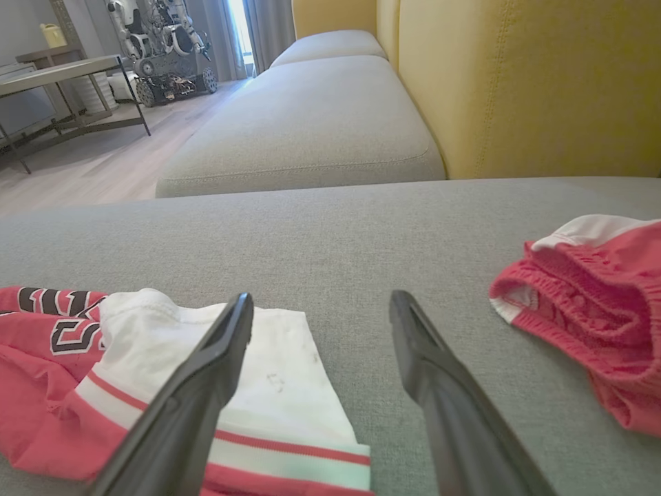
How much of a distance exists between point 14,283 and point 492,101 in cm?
63.7

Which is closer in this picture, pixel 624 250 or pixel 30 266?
pixel 624 250

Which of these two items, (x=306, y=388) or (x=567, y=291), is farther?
(x=567, y=291)

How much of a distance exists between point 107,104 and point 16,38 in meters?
0.72

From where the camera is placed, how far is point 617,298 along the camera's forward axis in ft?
0.63

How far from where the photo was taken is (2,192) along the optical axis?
66.85 inches

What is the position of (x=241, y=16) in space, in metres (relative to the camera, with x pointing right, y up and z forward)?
(-0.854, 2.201, 3.333)

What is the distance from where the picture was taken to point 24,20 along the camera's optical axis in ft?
8.43

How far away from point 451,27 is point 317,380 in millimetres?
669

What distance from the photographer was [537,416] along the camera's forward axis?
0.18m

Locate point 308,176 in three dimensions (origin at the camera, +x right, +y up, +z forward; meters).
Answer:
(-0.040, 0.128, 0.619)

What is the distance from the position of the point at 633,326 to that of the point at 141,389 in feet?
0.83

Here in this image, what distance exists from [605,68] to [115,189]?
1731 millimetres

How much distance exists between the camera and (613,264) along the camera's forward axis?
206 mm

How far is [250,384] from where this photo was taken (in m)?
0.17

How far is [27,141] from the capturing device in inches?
95.33

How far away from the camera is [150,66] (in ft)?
9.77

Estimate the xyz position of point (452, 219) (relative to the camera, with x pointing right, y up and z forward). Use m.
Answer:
(0.118, 0.027, 0.338)

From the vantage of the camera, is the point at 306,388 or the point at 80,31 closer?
the point at 306,388

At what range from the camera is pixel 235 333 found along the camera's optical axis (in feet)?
0.29

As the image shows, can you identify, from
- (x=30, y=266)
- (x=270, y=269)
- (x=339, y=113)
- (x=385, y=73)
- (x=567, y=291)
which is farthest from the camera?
(x=385, y=73)

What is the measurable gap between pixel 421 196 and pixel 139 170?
173.0 cm

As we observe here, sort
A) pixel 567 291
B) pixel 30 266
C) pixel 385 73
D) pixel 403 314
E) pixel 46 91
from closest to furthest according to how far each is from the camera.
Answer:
pixel 403 314
pixel 567 291
pixel 30 266
pixel 385 73
pixel 46 91
